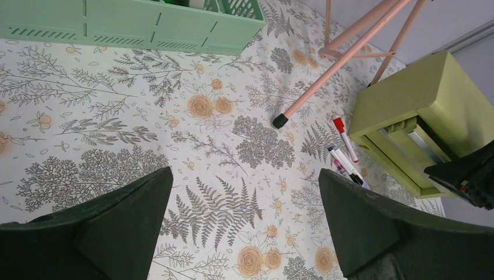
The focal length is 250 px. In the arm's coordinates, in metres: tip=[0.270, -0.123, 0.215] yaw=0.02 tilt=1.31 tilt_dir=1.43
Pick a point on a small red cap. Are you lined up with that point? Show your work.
Small red cap: at (338, 122)
Where the gripper would land if lowered vertically: (160, 210)
Error right in the picture ≈ 0.348 m
Error up in the picture ≈ 0.208 m
Picture right, in the arm's axes = (cos(yaw), sin(yaw)) = (cos(0.02), sin(0.02)) = (1.000, 0.020)
Picture up, in the arm's axes = (-sin(yaw), cos(yaw)) = (-0.020, 1.000)
Move = error right * picture right + error up * picture up = 0.348 * (1.000, 0.020) + 0.208 * (-0.020, 1.000) = (0.344, 0.215) m
New position = tip + move = (0.270, -0.123) + (0.344, 0.215) = (0.614, 0.092) m
Distance to move = sqrt(0.344^2 + 0.215^2) = 0.406 m
Lined up (within 0.02 m)? 0.406 >= 0.02, so no
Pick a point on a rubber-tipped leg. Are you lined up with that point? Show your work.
Rubber-tipped leg: at (280, 121)
Where the gripper would land if lowered vertically: (160, 210)
Error right in the picture ≈ 0.179 m
Error up in the picture ≈ 0.163 m
Picture right, in the arm's axes = (cos(yaw), sin(yaw)) = (cos(0.02), sin(0.02)) = (1.000, 0.020)
Picture up, in the arm's axes = (-sin(yaw), cos(yaw)) = (-0.020, 1.000)
Move = error right * picture right + error up * picture up = 0.179 * (1.000, 0.020) + 0.163 * (-0.020, 1.000) = (0.176, 0.167) m
New position = tip + move = (0.270, -0.123) + (0.176, 0.167) = (0.446, 0.044) m
Distance to move = sqrt(0.176^2 + 0.167^2) = 0.243 m
Lined up (within 0.02 m)? 0.243 >= 0.02, so no
